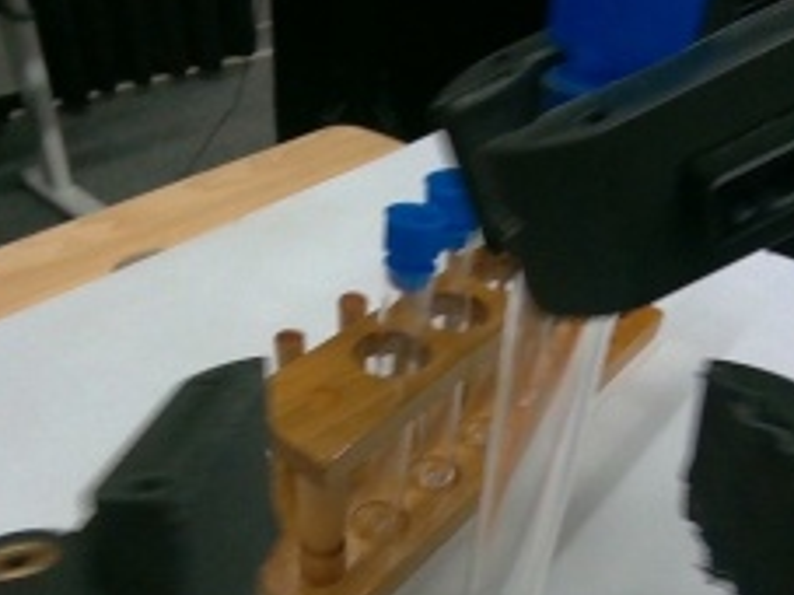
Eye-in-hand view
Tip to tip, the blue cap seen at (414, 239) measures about 0.9 inches.
